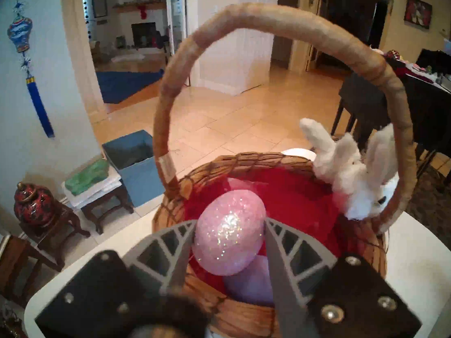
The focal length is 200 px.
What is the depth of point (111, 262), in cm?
7.2
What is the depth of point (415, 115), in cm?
82.4
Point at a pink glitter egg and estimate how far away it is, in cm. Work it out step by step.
Location: (229, 231)
Edge pixels: (221, 275), (239, 189)
Span in pixels = sqrt((239 - 221)^2 + (275 - 189)^2) = 88 px
Actual span: about 5.4 cm
Distance from the camera = focal length * actual span / span in pixels = 200 * 5.4 / 88 = 12.3 cm
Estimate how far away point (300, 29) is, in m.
0.090
